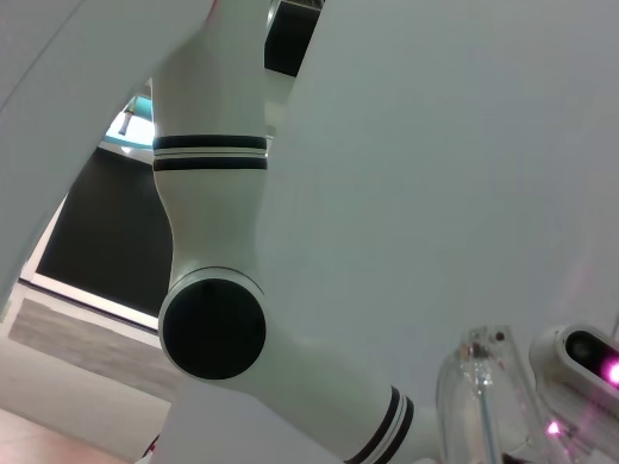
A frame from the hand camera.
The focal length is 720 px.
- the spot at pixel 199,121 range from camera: 436 mm
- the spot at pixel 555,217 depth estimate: 715 mm
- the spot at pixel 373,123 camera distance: 759 mm
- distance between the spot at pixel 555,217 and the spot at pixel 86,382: 3867 mm
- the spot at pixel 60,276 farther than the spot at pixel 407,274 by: 4540 mm
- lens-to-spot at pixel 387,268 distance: 729 mm
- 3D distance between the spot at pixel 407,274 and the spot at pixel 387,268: 21 mm
